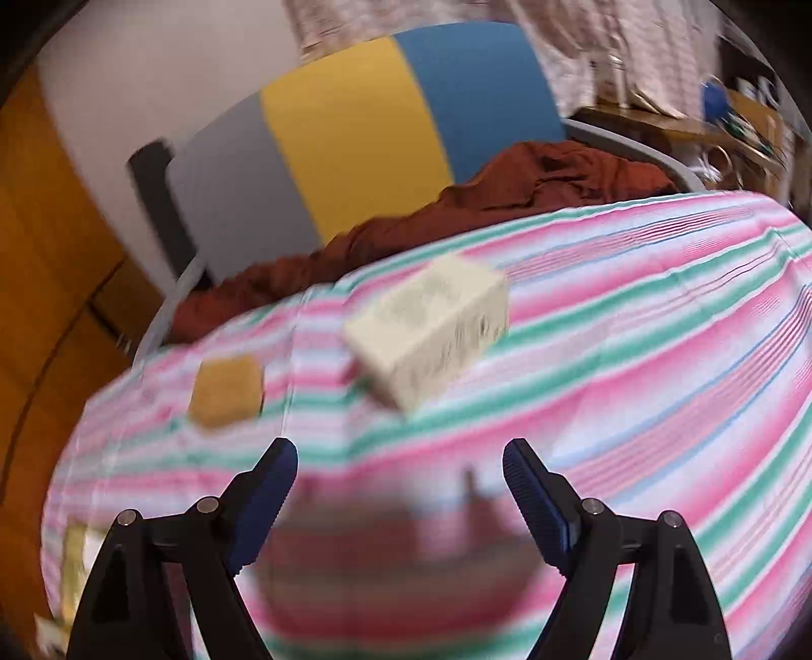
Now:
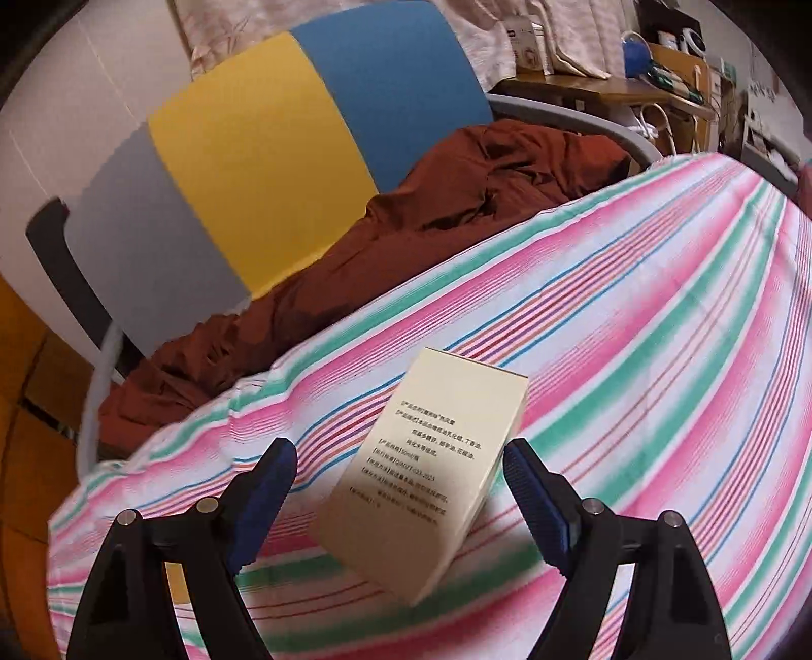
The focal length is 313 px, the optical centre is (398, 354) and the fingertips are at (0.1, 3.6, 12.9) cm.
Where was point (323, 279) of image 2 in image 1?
[393, 225]
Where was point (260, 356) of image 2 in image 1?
[333, 271]
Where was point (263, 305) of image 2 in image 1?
[342, 238]
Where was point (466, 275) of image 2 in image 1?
[494, 239]
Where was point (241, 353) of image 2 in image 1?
[318, 268]
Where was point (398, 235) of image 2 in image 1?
[458, 211]
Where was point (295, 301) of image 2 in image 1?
[369, 236]
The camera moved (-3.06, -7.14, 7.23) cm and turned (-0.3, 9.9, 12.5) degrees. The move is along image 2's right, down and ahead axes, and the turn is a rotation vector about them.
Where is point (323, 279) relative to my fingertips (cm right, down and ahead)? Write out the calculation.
Same point in image 1: (393, 225)
Lens distortion: too large to triangulate
Estimated depth ≈ 23.7 cm
Right of the camera ≈ -6.0 cm
Down from the camera ≈ -5.9 cm
Offset = (right, down, depth) - fingertips = (-6.0, -5.9, 23.7) - (0.1, 3.6, 12.9) = (-6.1, -9.5, 10.8) cm
Would the fingertips close on that exact spot? no
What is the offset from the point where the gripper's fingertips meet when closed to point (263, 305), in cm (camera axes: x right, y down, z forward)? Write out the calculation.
Same point in image 1: (342, 238)
Lens distortion: too large to triangulate
Estimated depth ≈ 24.0 cm
Right of the camera ≈ -11.3 cm
Down from the camera ≈ -4.0 cm
Offset = (right, down, depth) - fingertips = (-11.3, -4.0, 24.0) - (0.1, 3.6, 12.9) = (-11.4, -7.6, 11.1) cm
Would the fingertips close on that exact spot? no
